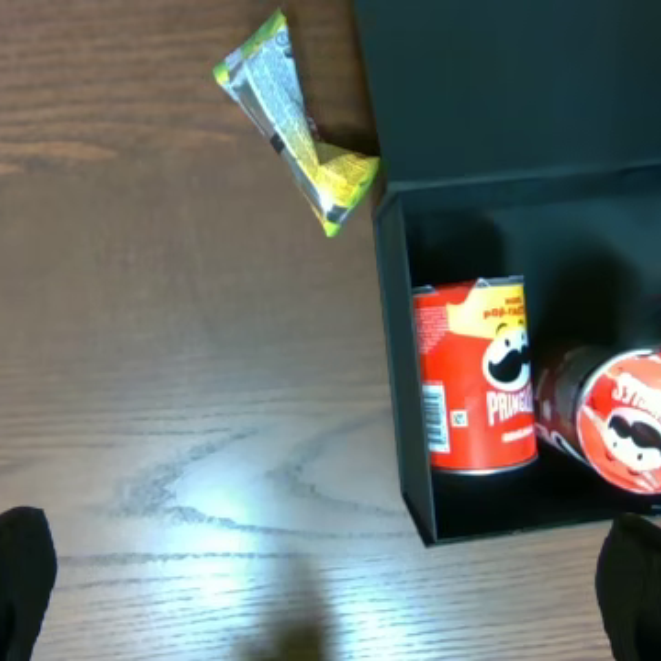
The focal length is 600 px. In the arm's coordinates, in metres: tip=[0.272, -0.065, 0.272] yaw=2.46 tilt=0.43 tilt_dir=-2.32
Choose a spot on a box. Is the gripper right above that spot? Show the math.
Box: at (557, 111)
Going straight down, the gripper lands at: (305, 373)
Error right in the image: about 0.122 m
Error up in the image: about 0.140 m
Image right, in the arm's axes = (cos(yaw), sin(yaw)) = (cos(2.46), sin(2.46)) = (-0.777, 0.630)
Image up, in the arm's axes = (-sin(yaw), cos(yaw)) = (-0.630, -0.777)
Move = error right * image right + error up * image up = 0.122 * (-0.777, 0.630) + 0.140 * (-0.630, -0.777) = (-0.183, -0.032) m
New position = tip + move = (0.272, -0.065) + (-0.183, -0.032) = (0.089, -0.097) m
Distance to move = sqrt((-0.183)^2 + (-0.032)^2) = 0.186 m
Lined up (within 0.02 m)? 0.186 >= 0.02, so no
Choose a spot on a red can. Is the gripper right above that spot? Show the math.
Red can: at (470, 313)
Going straight down, the gripper lands at: (305, 373)
Error right in the image: about 0.084 m
Error up in the image: about 0.040 m
Image right, in the arm's axes = (cos(yaw), sin(yaw)) = (cos(2.46), sin(2.46)) = (-0.777, 0.630)
Image up, in the arm's axes = (-sin(yaw), cos(yaw)) = (-0.630, -0.777)
Move = error right * image right + error up * image up = 0.084 * (-0.777, 0.630) + 0.040 * (-0.630, -0.777) = (-0.090, 0.022) m
New position = tip + move = (0.272, -0.065) + (-0.090, 0.022) = (0.182, -0.043) m
Distance to move = sqrt((-0.090)^2 + 0.022^2) = 0.093 m
Lined up (within 0.02 m)? 0.093 >= 0.02, so no
